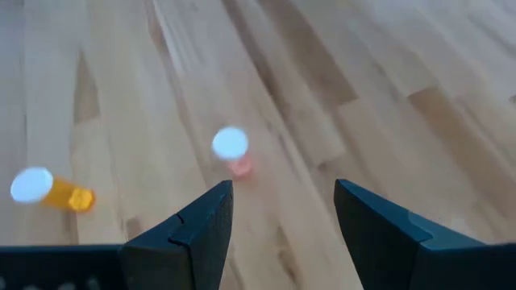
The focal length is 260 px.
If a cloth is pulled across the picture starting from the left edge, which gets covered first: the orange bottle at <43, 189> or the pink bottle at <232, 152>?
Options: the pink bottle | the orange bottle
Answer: the orange bottle
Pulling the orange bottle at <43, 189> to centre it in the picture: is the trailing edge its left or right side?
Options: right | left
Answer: left
